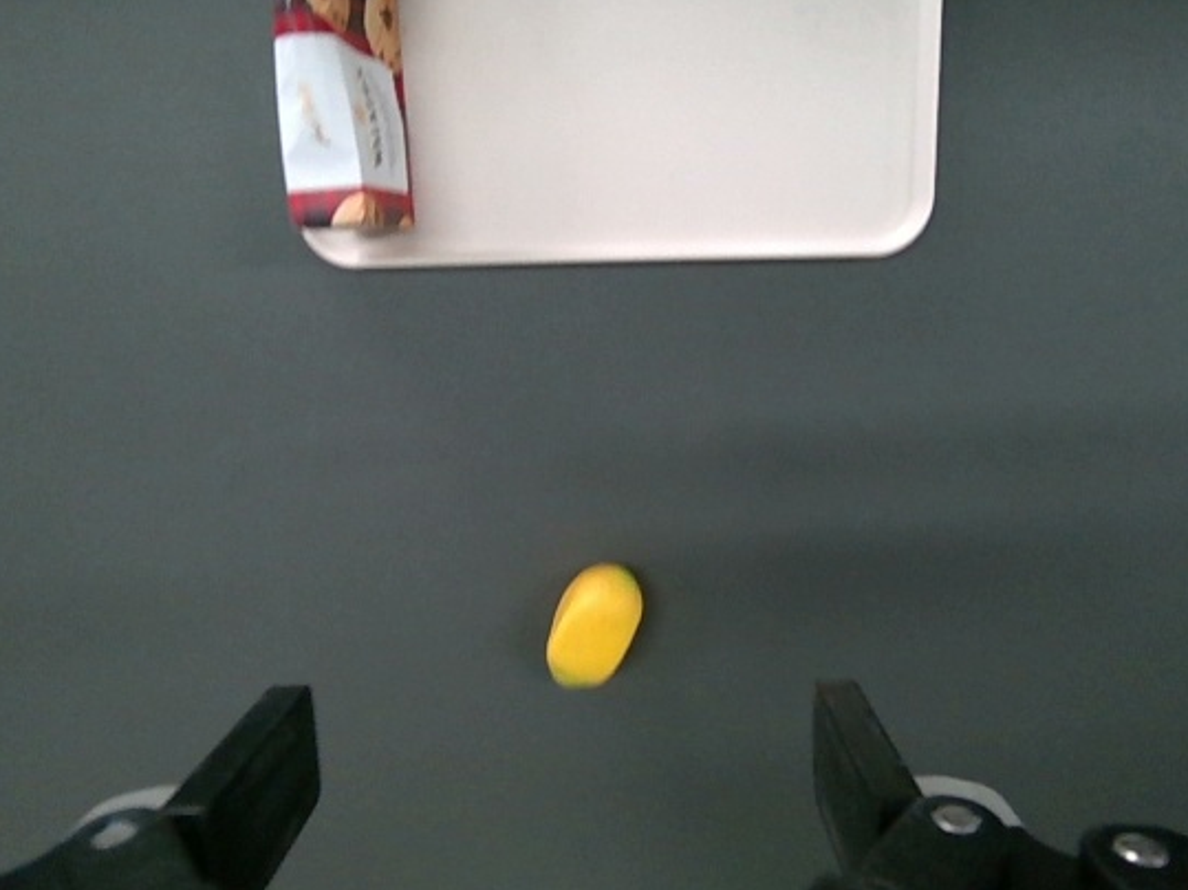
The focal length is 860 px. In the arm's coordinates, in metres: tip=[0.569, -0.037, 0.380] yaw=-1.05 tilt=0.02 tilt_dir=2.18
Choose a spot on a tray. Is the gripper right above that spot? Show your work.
Tray: pixel (684, 71)
Where the gripper would land: (607, 397)
Offset right in the picture: about 0.047 m
Offset up in the picture: about 0.191 m
Picture right, in the arm's axes = (cos(yaw), sin(yaw)) = (cos(-1.05), sin(-1.05)) = (0.498, -0.867)
Picture up, in the arm's axes = (-sin(yaw), cos(yaw)) = (0.867, 0.498)
Move = offset right * picture right + offset up * picture up = 0.047 * (0.498, -0.867) + 0.191 * (0.867, 0.498) = (0.189, 0.054) m
Target = tip + move = (0.569, -0.037) + (0.189, 0.054) = (0.758, 0.017) m
Distance to move = sqrt(0.189^2 + 0.054^2) = 0.197 m
Lined up (within 0.02 m)? 0.197 >= 0.02, so no
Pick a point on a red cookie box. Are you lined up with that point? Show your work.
Red cookie box: pixel (336, 58)
Where the gripper would land: (607, 397)
Offset right in the picture: about -0.131 m
Offset up in the picture: about 0.184 m
Picture right, in the arm's axes = (cos(yaw), sin(yaw)) = (cos(-1.05), sin(-1.05)) = (0.498, -0.867)
Picture up, in the arm's axes = (-sin(yaw), cos(yaw)) = (0.867, 0.498)
Move = offset right * picture right + offset up * picture up = -0.131 * (0.498, -0.867) + 0.184 * (0.867, 0.498) = (0.094, 0.205) m
Target = tip + move = (0.569, -0.037) + (0.094, 0.205) = (0.663, 0.168) m
Distance to move = sqrt(0.094^2 + 0.205^2) = 0.226 m
Lined up (within 0.02 m)? 0.226 >= 0.02, so no
